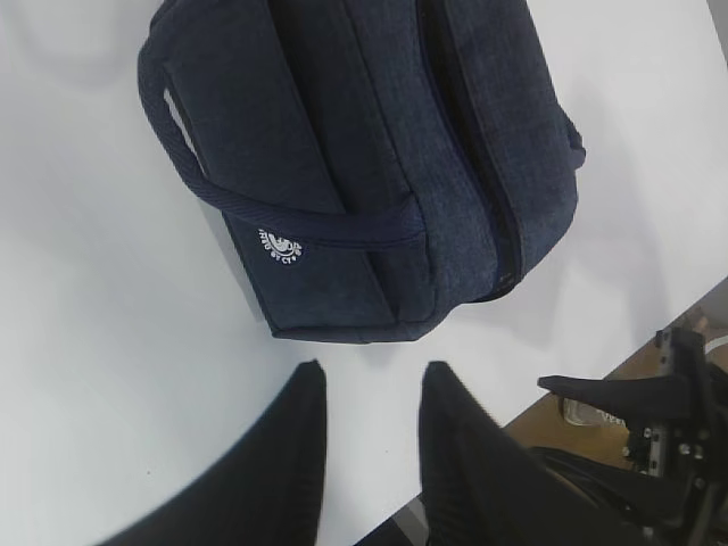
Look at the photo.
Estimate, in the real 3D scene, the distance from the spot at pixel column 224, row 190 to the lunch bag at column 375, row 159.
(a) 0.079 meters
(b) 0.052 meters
a

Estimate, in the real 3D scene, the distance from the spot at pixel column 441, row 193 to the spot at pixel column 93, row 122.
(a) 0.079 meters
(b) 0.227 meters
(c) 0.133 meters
b

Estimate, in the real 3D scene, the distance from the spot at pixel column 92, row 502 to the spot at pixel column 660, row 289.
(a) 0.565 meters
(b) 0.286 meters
a

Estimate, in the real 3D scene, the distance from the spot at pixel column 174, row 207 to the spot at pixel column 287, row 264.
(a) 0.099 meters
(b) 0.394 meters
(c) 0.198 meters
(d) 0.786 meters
a

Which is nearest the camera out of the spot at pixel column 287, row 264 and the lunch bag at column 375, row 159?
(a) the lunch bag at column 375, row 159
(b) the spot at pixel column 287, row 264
a

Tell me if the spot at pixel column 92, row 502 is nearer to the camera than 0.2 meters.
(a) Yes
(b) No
b

